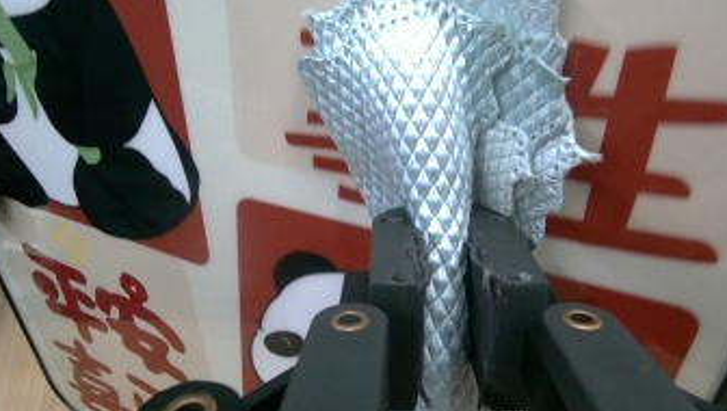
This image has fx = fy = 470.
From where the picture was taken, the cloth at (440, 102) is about 89 mm away.
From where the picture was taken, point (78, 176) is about 178 mm away.
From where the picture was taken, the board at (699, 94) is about 77 mm away.
